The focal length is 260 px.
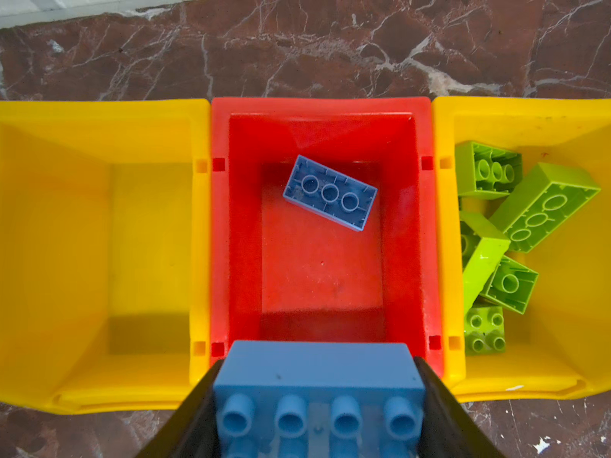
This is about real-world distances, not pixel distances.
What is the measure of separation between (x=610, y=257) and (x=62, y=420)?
0.408 m

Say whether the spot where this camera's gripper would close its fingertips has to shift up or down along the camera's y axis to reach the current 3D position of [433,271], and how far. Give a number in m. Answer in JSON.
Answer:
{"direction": "up", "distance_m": 0.029}

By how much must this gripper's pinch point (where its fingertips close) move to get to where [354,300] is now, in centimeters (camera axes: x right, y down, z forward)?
(3.6, 0.4, 11.3)

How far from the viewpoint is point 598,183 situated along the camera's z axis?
15.6 centimetres

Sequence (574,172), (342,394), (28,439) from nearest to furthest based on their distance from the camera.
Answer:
(342,394) → (574,172) → (28,439)

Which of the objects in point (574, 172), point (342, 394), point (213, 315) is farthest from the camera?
point (574, 172)

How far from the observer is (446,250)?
5.26 inches

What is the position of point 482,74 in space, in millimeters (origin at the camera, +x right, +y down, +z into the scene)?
(154, -126, 215)

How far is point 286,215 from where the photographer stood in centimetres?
21.2

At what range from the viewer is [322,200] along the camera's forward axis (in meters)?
0.194

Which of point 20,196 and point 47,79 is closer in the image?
point 20,196

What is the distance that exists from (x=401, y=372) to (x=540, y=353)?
0.195m

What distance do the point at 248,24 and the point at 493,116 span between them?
20.6cm

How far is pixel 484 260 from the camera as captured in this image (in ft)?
0.511

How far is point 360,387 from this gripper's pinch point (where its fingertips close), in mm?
31

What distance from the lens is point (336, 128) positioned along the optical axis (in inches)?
6.04

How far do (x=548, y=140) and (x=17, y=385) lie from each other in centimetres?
34.6

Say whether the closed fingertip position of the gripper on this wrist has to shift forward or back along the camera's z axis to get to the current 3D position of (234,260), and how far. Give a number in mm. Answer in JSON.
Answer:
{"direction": "forward", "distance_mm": 51}

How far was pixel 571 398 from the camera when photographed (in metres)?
0.169

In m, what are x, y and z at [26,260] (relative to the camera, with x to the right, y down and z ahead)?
(-0.153, 0.016, 0.150)

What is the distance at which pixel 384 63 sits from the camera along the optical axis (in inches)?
8.60

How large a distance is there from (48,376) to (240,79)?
23.1 centimetres

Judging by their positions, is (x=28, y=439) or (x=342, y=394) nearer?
(x=342, y=394)

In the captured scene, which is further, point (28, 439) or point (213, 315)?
point (28, 439)

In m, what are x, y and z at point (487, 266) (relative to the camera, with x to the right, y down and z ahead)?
(0.117, 0.023, 0.158)

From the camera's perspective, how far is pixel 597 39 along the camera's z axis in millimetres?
212

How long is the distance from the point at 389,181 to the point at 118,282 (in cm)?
22.4
